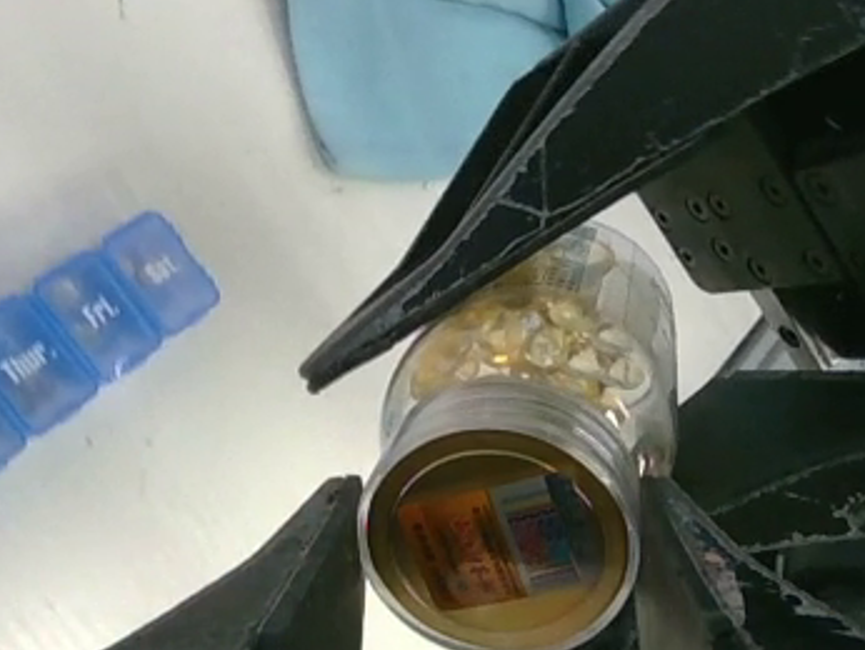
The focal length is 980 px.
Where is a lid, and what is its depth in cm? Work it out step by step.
Pixel: (176, 288)
Edges: (128, 225), (196, 318)
Apparent size = √((196 - 128)² + (318 - 225)²) = 115 px
Actual size ≈ 3.8 cm
Distance = focal length · actual size / apparent size = 980 · 3.8 / 115 = 32.4 cm
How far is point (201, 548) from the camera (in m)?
0.342
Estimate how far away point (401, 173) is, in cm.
44.6
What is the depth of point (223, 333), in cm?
36.7
